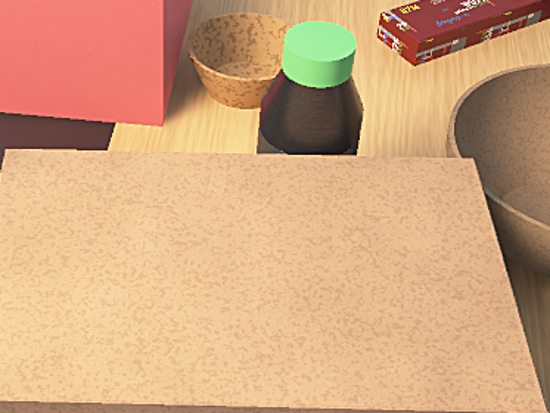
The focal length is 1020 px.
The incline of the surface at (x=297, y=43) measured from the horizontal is 1°.
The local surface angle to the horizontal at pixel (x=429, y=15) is 0°.
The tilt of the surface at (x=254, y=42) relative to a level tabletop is 66°.
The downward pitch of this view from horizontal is 42°.
